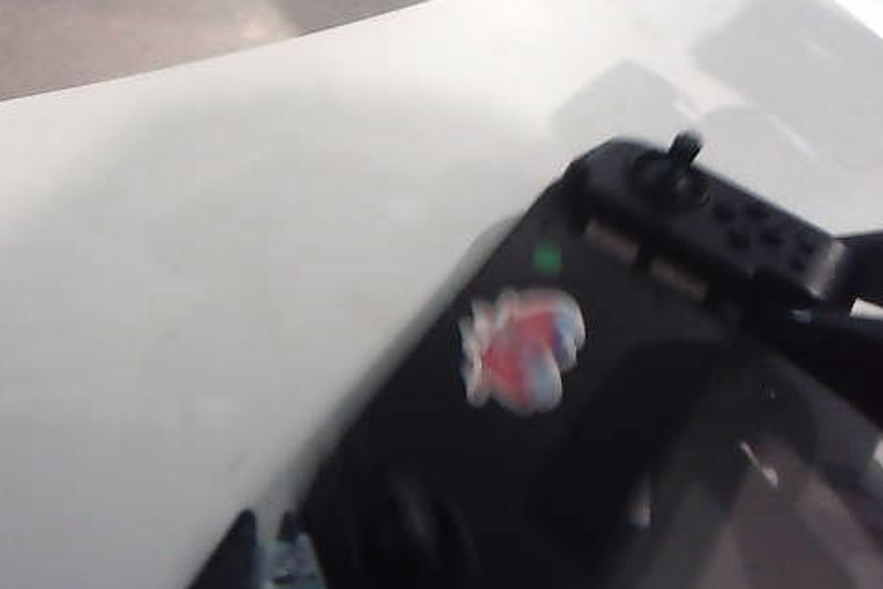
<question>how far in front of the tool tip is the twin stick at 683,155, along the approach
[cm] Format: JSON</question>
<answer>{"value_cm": 22.9}</answer>
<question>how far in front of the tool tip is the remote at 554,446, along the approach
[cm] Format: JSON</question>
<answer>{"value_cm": 12.5}</answer>
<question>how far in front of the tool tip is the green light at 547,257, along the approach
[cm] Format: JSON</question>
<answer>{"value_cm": 19.0}</answer>
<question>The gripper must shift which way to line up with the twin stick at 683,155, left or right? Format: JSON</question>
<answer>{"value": "right"}</answer>
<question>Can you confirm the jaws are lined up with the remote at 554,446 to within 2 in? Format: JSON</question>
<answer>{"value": false}</answer>
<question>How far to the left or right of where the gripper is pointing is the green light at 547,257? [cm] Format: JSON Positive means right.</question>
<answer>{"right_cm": 7.9}</answer>
